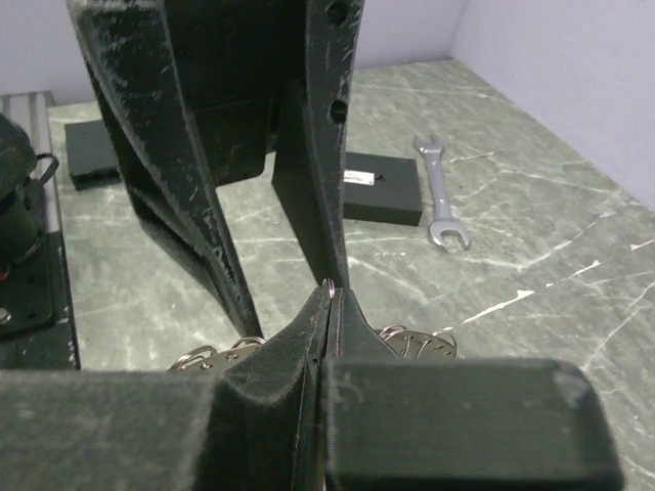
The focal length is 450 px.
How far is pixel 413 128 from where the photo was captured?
26.34 inches

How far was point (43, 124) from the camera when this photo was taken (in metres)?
0.587

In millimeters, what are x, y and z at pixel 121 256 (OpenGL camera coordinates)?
(-205, -11, -455)

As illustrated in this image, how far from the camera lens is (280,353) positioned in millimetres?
90

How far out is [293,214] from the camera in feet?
0.634

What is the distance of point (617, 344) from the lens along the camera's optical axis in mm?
434

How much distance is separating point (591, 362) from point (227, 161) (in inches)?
15.87

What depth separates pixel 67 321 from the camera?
0.399 m

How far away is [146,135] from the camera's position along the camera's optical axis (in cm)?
13.1

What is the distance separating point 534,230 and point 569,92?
0.283 m

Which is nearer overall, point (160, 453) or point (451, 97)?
point (160, 453)

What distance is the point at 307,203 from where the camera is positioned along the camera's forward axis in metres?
0.174

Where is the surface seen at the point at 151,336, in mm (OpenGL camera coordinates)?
(-154, -79, -399)

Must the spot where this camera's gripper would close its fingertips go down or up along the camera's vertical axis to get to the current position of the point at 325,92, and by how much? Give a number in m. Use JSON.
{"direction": "up", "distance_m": 0.070}

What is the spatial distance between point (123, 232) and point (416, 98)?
0.501m

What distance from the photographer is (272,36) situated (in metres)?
0.151

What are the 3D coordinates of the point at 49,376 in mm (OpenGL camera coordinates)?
(-21, -10, -35)

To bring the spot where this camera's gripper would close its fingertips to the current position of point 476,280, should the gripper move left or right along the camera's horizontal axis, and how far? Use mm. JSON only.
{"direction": "right", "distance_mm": 159}

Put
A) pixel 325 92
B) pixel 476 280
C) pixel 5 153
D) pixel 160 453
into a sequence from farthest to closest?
pixel 476 280 > pixel 5 153 > pixel 325 92 > pixel 160 453

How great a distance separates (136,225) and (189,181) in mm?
378

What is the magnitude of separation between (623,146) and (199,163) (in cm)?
67.0

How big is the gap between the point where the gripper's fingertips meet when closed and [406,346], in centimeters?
27.0

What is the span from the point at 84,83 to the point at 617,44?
2.462 feet

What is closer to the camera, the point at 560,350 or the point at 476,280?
the point at 560,350

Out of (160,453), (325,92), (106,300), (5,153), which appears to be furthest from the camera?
(106,300)

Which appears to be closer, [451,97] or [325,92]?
[325,92]

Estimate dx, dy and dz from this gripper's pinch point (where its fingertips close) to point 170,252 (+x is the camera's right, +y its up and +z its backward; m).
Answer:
(-0.068, 0.015, -0.039)
